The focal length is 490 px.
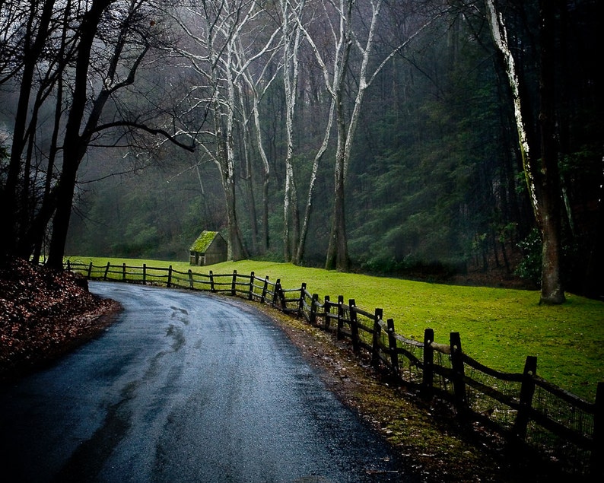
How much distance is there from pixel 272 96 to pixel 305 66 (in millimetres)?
4792

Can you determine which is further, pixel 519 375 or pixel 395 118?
pixel 395 118

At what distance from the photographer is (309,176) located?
43.6 m

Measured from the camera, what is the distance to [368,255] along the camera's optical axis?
38.4m

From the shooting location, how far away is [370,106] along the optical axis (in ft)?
143

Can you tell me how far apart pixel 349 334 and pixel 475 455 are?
628 cm

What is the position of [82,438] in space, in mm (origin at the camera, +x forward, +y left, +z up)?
(5484, 2472, -2219)

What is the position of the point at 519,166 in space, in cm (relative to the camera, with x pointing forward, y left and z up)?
(2777, -1243, 425)

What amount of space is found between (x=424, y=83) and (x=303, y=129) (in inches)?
634

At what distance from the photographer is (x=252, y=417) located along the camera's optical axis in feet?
21.1

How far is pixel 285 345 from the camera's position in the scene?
468 inches

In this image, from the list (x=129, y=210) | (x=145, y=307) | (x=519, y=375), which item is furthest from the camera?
(x=129, y=210)

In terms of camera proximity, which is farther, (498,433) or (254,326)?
(254,326)

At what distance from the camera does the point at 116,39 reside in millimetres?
18531

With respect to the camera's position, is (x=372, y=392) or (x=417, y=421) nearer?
(x=417, y=421)

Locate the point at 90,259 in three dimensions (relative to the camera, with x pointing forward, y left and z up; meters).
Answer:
(47.12, 20.50, -1.77)

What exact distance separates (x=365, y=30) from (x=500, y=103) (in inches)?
759

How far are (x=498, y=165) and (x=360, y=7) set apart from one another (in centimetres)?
2099

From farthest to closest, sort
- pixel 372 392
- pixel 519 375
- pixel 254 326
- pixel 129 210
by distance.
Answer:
1. pixel 129 210
2. pixel 254 326
3. pixel 372 392
4. pixel 519 375

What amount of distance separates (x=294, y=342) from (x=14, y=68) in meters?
12.2

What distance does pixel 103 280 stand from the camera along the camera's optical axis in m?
35.6

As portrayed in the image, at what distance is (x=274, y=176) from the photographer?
54188mm

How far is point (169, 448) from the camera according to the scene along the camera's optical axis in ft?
17.5
